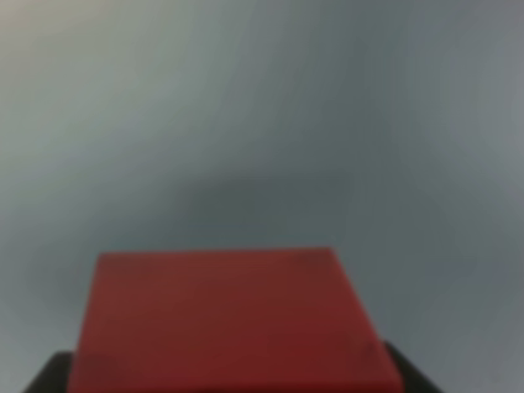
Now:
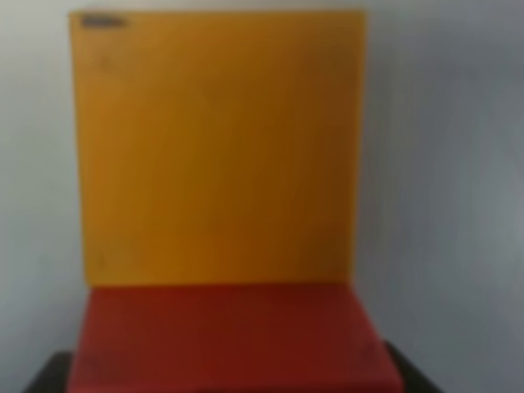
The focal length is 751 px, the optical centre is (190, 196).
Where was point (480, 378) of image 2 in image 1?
on the gripper
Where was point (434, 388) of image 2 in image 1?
on the gripper
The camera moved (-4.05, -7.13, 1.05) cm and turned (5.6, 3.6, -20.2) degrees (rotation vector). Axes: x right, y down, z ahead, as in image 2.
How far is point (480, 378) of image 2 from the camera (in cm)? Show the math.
Match in image 1: it moves with the camera, so can't triangulate
Depth by eye ≈ 10.3 cm
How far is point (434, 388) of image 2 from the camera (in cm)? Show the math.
Match in image 1: it moves with the camera, so can't triangulate
Depth by eye ≈ 11.8 cm
